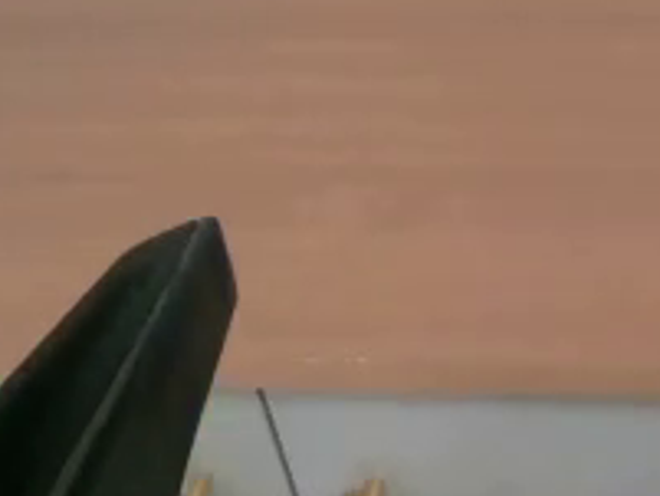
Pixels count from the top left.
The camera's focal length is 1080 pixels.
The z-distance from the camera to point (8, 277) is 474 millimeters.
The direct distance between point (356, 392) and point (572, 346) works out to 85 millimeters.
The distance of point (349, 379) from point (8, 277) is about 159 millimeters.
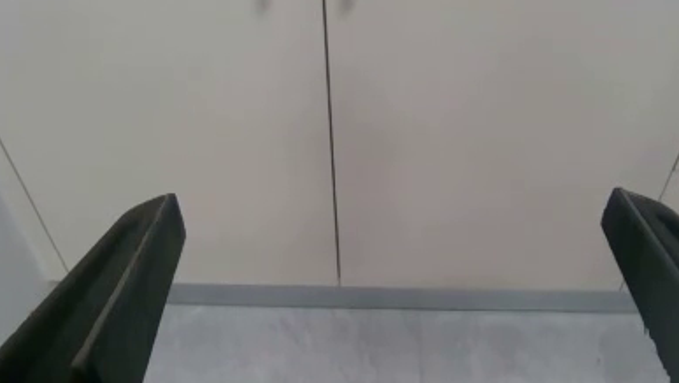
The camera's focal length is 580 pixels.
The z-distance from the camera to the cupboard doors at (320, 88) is 649 millimeters.
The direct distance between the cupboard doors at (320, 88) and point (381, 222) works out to 215 millimeters.
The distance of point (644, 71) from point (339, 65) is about 328 millimeters.
